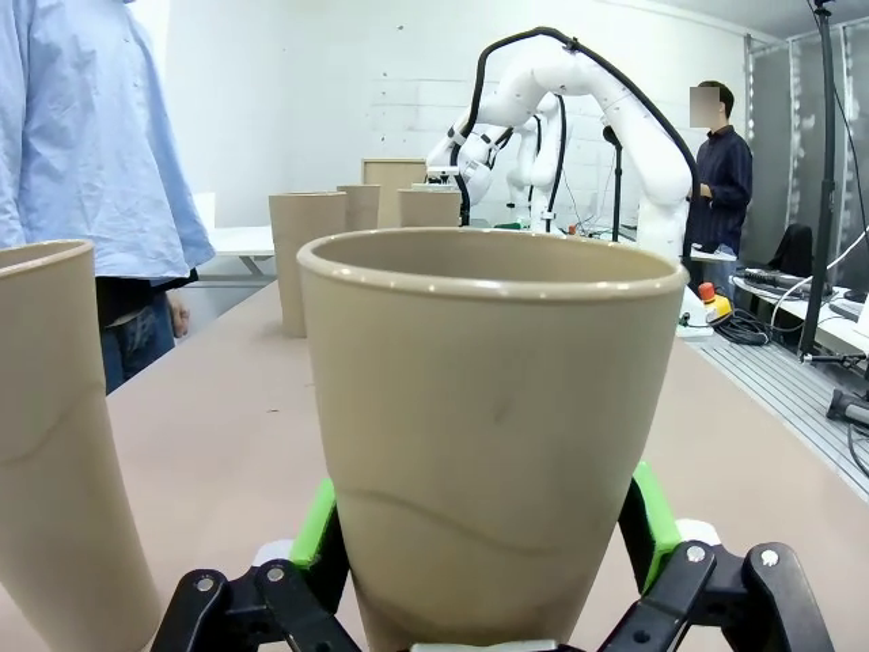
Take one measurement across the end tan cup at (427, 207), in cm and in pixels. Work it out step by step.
True span ≈ 7.9 cm
Endpoints: (399, 207), (459, 209)
Span in pixels = sqrt((459 - 399)^2 + (209 - 207)^2) = 60 px
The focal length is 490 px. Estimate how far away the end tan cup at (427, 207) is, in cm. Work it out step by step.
Distance from the camera = focal length * true span / span in pixels = 490 * 7.9 / 60 = 64.5 cm
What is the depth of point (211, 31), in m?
1.935
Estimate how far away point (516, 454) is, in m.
0.071
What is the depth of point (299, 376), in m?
0.438
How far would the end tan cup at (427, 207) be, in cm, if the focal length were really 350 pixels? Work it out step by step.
Distance from the camera = focal length * true span / span in pixels = 350 * 7.9 / 60 = 46.1 cm
